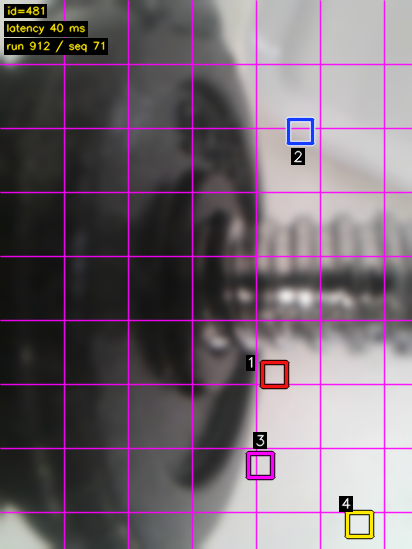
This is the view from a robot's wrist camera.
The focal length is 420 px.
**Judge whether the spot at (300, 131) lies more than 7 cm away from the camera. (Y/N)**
Y

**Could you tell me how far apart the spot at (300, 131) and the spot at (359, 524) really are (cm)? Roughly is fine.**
20

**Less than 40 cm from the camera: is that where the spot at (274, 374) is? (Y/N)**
Y

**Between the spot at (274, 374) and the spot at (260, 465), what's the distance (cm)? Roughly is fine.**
5

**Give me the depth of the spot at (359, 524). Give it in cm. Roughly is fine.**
23

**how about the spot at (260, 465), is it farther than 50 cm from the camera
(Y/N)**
N

